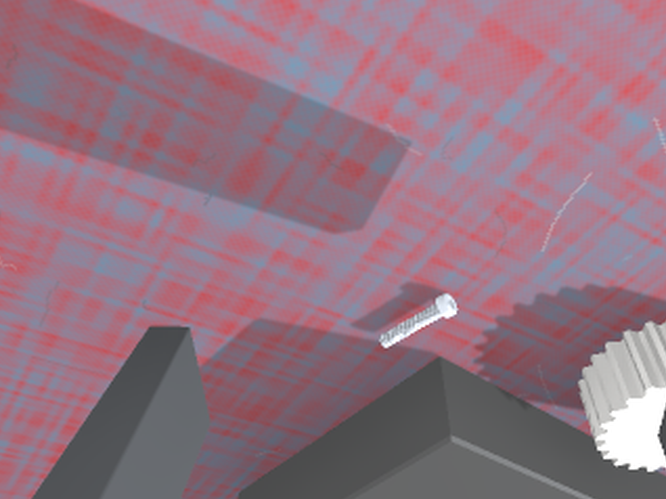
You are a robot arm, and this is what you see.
Give me the difference in range between the gear at (644, 378) and point (269, 172), the first being farther.
Around 2.2 centimeters, I think.
Which sits further from the lens, the bolt at (440, 307) or point (620, 137)?
The bolt at (440, 307) is more distant.
Please determine how far apart point (447, 61) and the gear at (644, 378) are.
They're about 8.3 centimeters apart.
What depth would a depth sensor at the camera report for point (639, 355)?
13.6 centimeters.
Is point (447, 61) further away from the camera than point (541, 305)? Reply YES or NO.
NO
Depth of point (461, 365) from the viewer?
15.0 centimeters.
What depth does the camera see point (664, 298) at?
13.3 centimeters.
